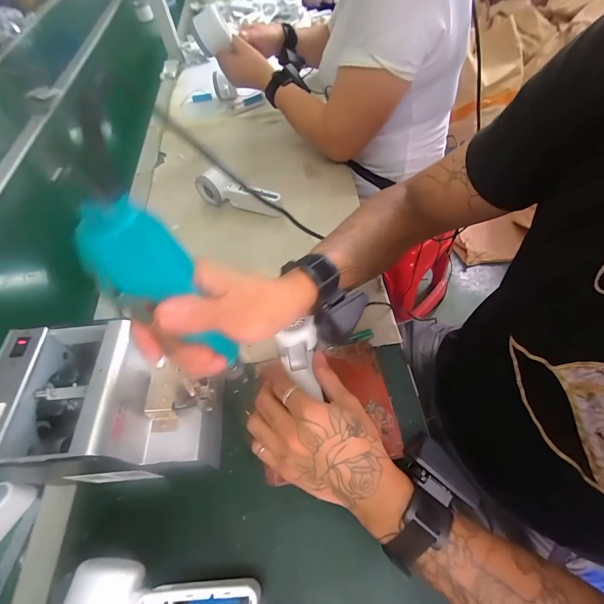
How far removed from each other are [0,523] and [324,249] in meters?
0.445

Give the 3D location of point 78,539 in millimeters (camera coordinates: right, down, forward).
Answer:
(-228, 243, 331)

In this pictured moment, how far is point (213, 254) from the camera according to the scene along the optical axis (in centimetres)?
57.5

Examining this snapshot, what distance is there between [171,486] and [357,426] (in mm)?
239

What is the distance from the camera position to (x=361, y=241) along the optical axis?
1.131 ft

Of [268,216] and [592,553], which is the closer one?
[592,553]

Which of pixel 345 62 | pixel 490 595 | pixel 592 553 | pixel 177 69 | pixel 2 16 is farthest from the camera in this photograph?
pixel 2 16

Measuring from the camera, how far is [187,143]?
70.2cm

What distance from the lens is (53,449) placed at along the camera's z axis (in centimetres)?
31.5

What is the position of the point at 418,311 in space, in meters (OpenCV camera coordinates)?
(0.388, 0.033, 1.077)

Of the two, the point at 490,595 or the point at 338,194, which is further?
the point at 338,194

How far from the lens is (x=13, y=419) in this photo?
0.270 meters

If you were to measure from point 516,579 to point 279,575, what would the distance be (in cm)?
20.7

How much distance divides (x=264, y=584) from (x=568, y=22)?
2.144 meters

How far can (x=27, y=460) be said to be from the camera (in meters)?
0.248

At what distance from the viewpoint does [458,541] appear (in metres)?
0.256

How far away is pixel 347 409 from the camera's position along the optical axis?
305 millimetres

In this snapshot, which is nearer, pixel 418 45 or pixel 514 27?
pixel 418 45

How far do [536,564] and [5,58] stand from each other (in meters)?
1.863

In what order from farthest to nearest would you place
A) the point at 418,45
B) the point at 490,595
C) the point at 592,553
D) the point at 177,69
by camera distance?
the point at 177,69 > the point at 418,45 > the point at 592,553 > the point at 490,595

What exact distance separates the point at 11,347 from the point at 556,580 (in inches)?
19.63

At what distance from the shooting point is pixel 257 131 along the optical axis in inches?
28.60

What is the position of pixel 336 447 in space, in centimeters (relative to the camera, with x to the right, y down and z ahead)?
(3.0, 12.6, 28.2)
